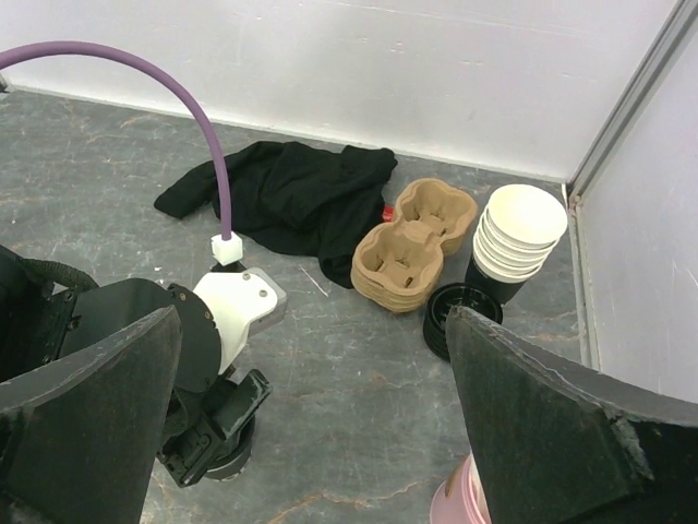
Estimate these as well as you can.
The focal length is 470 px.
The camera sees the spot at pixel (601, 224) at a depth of 77.0 centimeters.
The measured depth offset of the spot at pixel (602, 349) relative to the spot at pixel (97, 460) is 58.1 centimeters.
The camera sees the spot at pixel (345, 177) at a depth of 71.1 centimeters.
